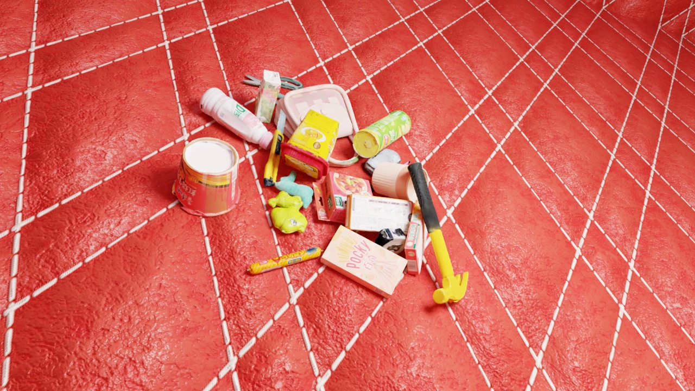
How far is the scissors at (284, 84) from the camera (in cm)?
134.6
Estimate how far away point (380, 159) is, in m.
1.24
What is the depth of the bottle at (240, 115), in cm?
118.6
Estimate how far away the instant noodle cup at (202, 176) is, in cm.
100.9
